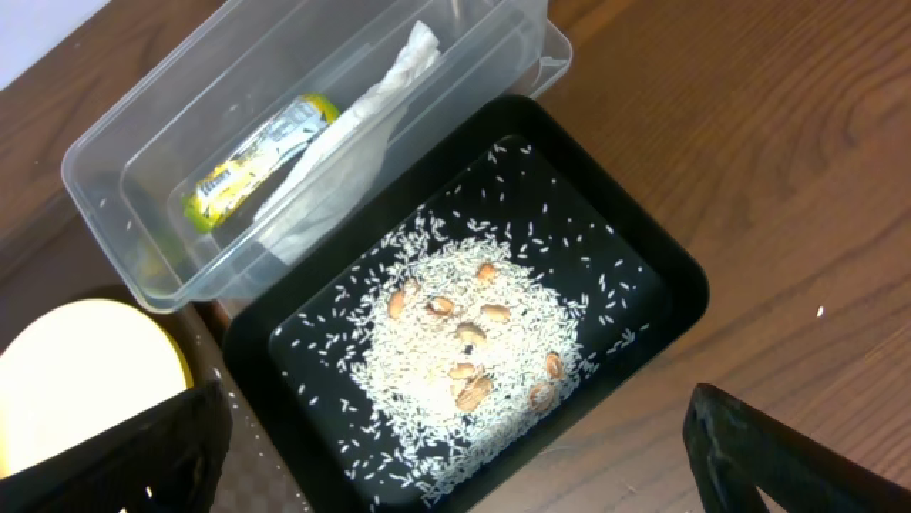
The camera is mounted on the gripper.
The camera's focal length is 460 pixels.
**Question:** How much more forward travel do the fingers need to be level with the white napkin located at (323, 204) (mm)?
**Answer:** 217

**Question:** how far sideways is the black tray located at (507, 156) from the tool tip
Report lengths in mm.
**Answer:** 39 to the right

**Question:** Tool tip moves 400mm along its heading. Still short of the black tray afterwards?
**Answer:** No.

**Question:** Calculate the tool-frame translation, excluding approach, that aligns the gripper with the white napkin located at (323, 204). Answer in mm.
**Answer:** 85 to the left, 25 down

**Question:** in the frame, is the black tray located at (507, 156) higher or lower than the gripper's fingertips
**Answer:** Higher.

